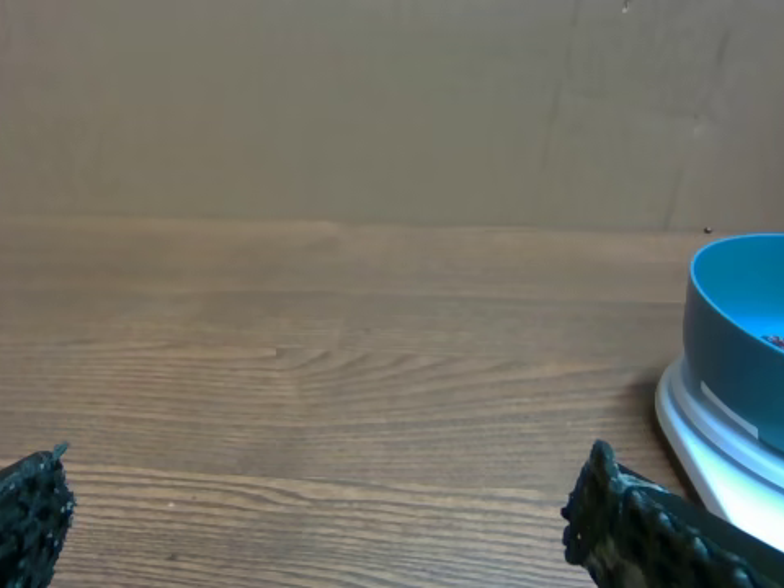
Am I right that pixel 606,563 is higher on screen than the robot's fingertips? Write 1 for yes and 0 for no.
0.
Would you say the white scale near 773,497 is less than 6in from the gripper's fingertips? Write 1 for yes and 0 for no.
0
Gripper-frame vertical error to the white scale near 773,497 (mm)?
Down by 129mm.
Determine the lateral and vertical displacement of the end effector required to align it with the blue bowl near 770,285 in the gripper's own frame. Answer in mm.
Right by 281mm, down by 69mm.
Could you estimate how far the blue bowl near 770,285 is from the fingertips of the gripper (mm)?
Roughly 373mm.
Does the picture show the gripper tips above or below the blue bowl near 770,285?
Below.
